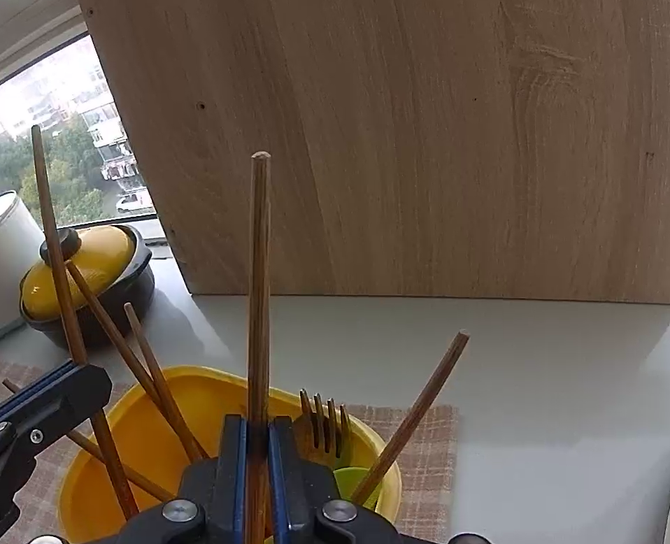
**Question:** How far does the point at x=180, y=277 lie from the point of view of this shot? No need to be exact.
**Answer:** roughly 20 in

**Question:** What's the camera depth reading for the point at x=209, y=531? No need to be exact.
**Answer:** roughly 3 in

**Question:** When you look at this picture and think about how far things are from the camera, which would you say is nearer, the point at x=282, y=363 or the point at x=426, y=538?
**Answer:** the point at x=426, y=538

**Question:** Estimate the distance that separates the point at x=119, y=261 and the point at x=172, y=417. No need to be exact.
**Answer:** roughly 11 in

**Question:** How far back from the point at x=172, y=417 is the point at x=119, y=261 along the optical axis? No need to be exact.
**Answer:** roughly 9 in

